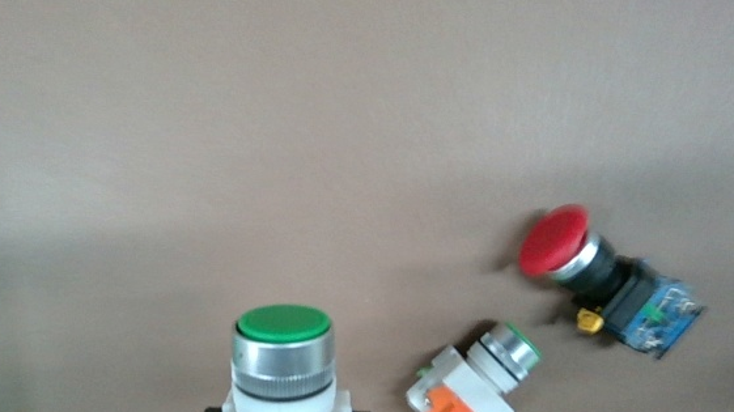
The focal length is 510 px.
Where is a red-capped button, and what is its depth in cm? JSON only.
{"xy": [555, 241], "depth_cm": 22.8}
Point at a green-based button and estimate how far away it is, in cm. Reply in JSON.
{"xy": [272, 323], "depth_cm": 12.9}
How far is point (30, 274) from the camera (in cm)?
26.7
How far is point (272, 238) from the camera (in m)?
0.260
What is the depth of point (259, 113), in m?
0.251
